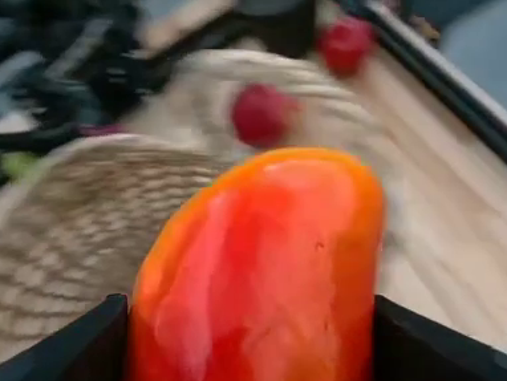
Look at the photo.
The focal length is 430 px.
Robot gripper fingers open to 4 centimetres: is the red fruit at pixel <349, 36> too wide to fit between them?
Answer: yep
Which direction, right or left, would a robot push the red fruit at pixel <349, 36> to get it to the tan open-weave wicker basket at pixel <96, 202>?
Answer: left
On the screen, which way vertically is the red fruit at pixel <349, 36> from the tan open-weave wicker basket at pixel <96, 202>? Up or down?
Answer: up
